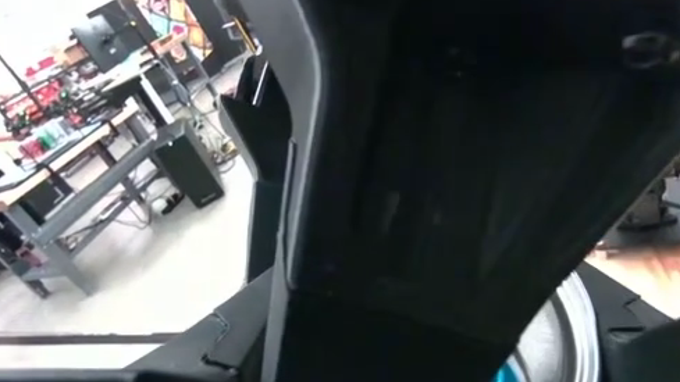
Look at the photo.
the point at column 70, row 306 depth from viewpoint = 10.4 ft.
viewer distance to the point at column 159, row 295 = 9.2 ft.
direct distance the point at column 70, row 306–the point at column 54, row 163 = 3.3 ft.
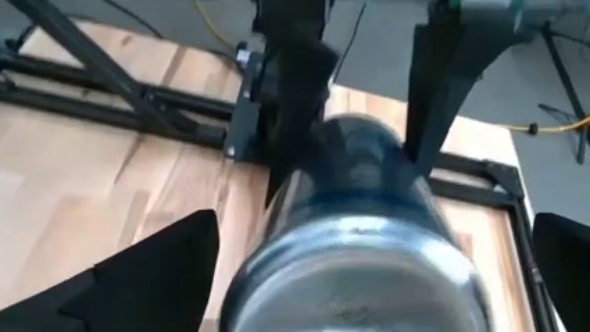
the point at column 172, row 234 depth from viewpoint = 0.3 ft.
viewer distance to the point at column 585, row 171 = 6.9 ft.
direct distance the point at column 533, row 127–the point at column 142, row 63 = 6.9 ft.
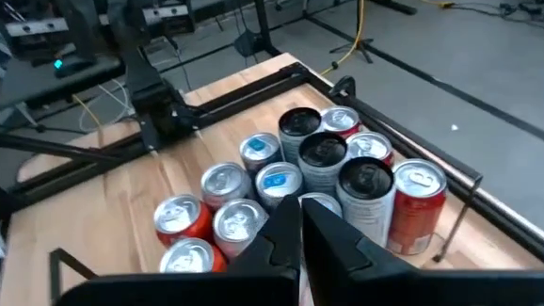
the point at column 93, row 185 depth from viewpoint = 2.2 ft.
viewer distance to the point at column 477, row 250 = 1.4 ft.
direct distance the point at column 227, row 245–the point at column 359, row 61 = 7.9 ft.
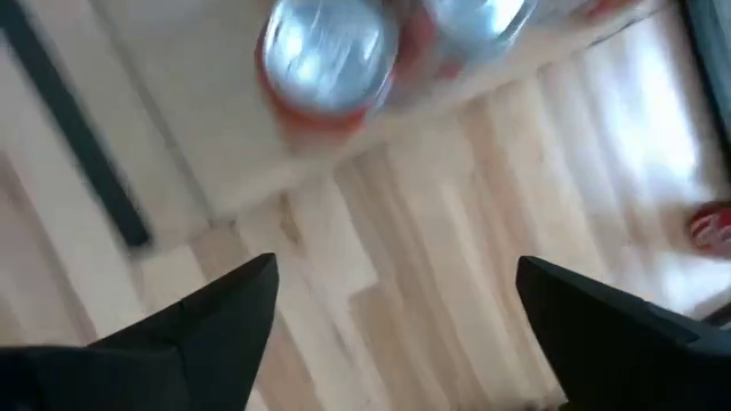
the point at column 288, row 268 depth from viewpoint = 1.0 ft.
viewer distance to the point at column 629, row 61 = 1.3 ft.
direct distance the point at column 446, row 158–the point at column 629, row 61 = 0.8 ft.
